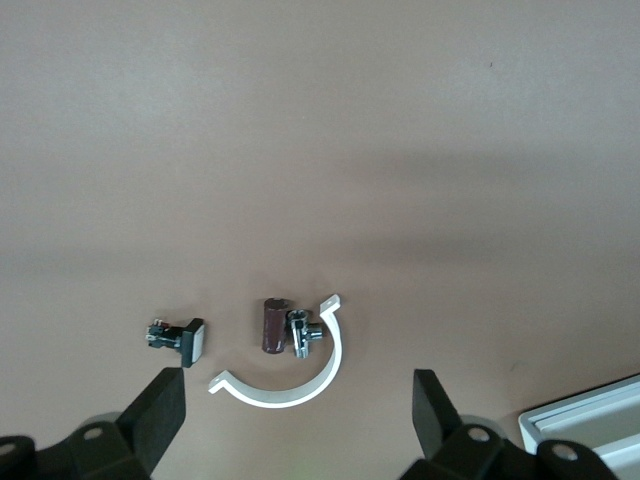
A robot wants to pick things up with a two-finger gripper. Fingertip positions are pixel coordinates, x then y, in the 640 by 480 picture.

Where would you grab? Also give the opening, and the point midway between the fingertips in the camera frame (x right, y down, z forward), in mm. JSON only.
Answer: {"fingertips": [[308, 361], [344, 376]], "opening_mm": 52, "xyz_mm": [4, 160, 497]}

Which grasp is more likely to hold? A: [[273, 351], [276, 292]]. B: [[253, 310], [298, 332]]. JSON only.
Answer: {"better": "A", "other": "blocked"}

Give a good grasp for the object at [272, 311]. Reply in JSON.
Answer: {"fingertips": [[259, 304], [292, 311]]}

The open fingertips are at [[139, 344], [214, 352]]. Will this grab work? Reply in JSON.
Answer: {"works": true}

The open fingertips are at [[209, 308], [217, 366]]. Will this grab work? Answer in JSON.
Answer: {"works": false, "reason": "misses"}

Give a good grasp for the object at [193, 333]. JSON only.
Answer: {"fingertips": [[179, 310], [190, 368]]}

